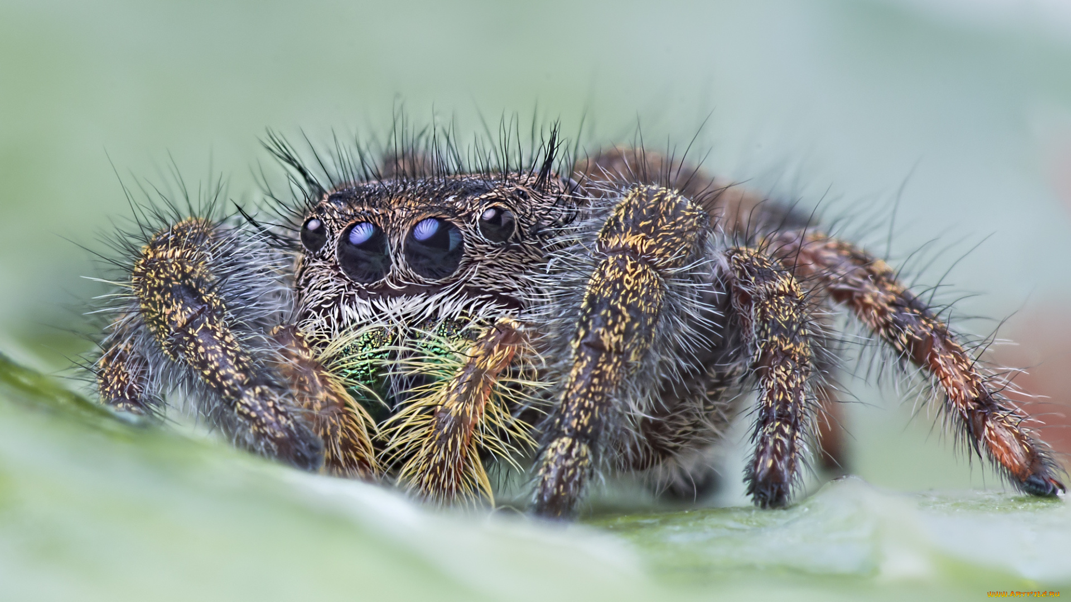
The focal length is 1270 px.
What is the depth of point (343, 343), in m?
0.016
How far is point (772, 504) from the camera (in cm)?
1.6
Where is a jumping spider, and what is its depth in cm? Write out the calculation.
Position in the image: (521, 324)
Endpoints: (116, 309), (993, 376)
Apparent span = √((993 - 116)² + (376 - 309)²) = 880 px
True span ≈ 1.1 cm
Distance = focal length · true span / apparent span = 1270 · 1.1 / 880 = 1.6 cm
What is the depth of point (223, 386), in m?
0.015
